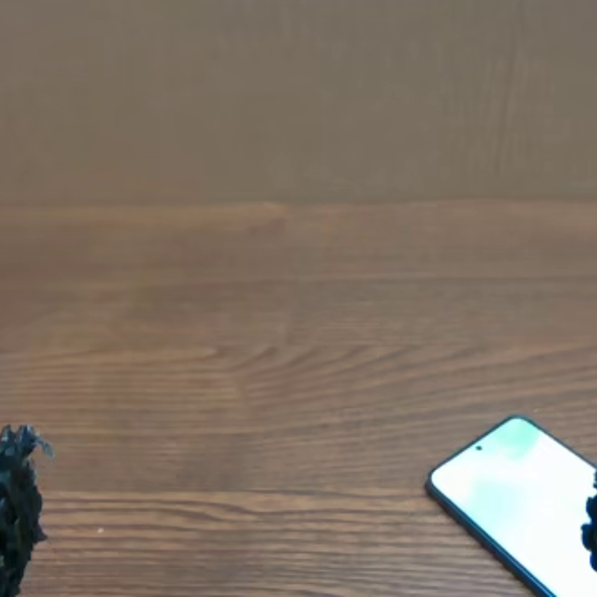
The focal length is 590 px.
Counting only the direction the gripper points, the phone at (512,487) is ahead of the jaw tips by 143 millimetres.
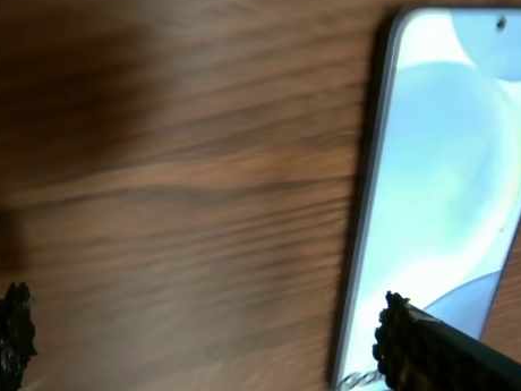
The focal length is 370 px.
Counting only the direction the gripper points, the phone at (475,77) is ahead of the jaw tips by 49 millimetres.
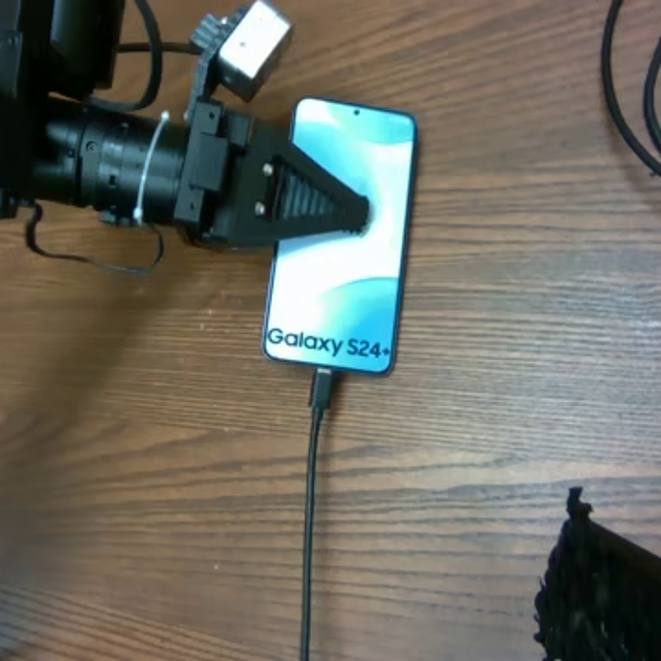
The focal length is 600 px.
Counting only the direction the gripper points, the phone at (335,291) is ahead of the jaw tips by 254 millimetres.
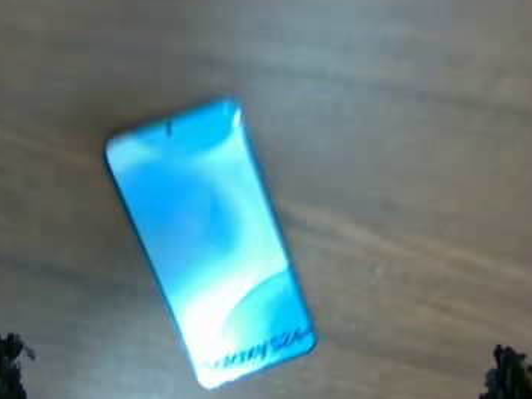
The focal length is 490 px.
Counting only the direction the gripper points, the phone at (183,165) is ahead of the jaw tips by 168 millimetres.
